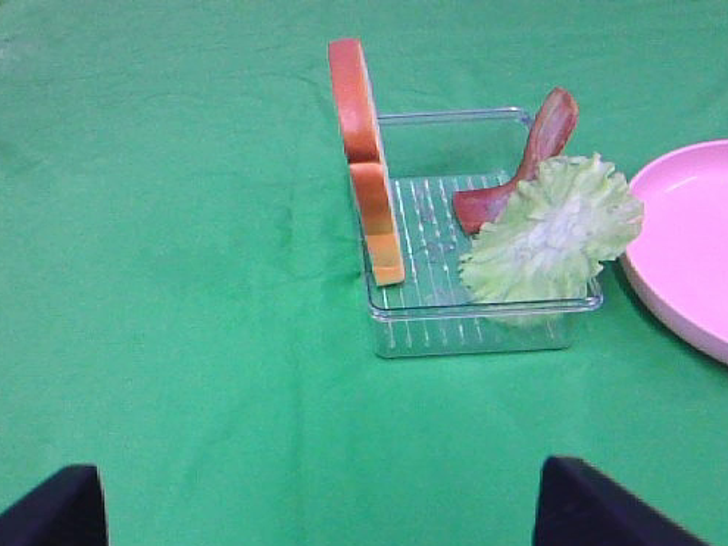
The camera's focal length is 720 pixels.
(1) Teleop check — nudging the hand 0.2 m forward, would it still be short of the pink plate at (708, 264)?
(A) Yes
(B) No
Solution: A
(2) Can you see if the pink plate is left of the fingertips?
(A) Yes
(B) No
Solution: B
